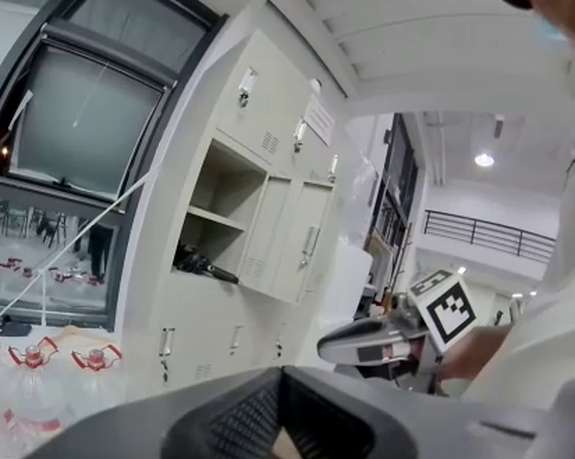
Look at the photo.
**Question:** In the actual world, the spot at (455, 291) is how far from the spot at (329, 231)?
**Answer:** 95.7 centimetres

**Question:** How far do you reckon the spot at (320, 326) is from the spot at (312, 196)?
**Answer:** 82.2 centimetres

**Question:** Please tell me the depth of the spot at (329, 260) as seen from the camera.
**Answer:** 118.6 centimetres

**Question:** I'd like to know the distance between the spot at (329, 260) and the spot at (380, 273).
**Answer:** 216.6 centimetres

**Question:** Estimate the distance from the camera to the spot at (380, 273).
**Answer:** 296.3 centimetres

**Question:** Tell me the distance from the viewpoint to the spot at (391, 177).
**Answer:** 412.2 centimetres

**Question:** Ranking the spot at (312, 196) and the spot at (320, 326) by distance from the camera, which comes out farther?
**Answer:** The spot at (320, 326)

